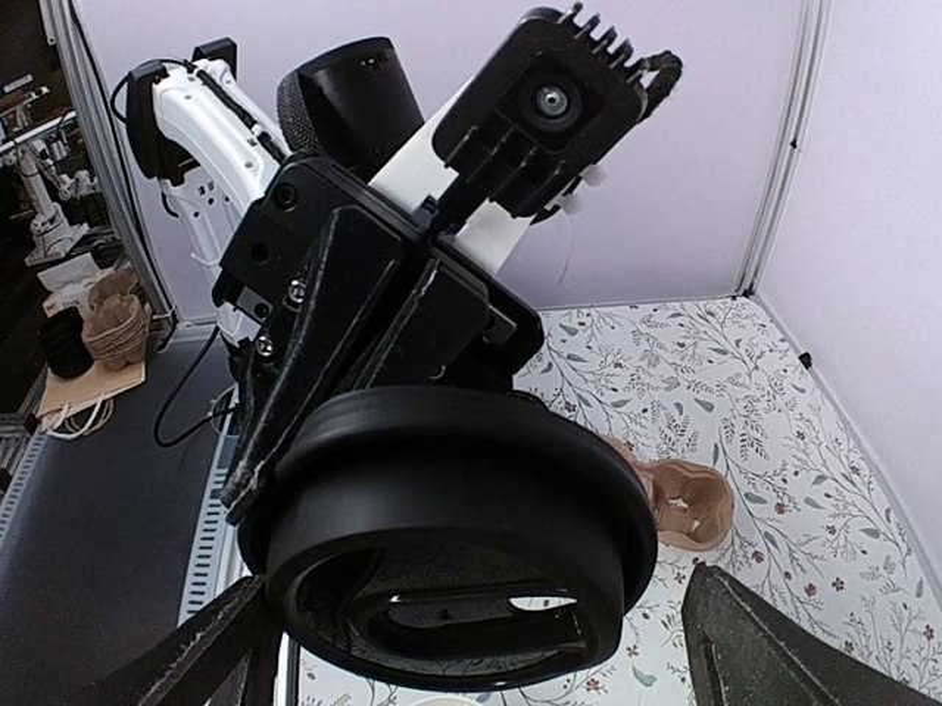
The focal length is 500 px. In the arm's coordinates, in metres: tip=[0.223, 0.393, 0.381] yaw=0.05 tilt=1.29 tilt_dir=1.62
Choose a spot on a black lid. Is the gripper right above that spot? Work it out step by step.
Black lid: at (471, 546)
Where the gripper would land: (479, 606)
Gap right in the image: about 0.000 m
Gap up in the image: about -0.001 m
Image right, in the arm's axes = (cos(yaw), sin(yaw)) = (cos(0.05), sin(0.05)) = (0.999, 0.050)
Image up, in the arm's axes = (-sin(yaw), cos(yaw)) = (-0.050, 0.999)
Move = gap right * image right + gap up * image up = 0.000 * (0.999, 0.050) + (-0.001) * (-0.050, 0.999) = (0.000, -0.001) m
New position = tip + move = (0.223, 0.393) + (0.000, -0.001) = (0.223, 0.392) m
Length of the move = sqrt(0.000^2 + (-0.001)^2) = 0.001 m
Lined up (within 0.02 m)? 0.001 < 0.02, so yes
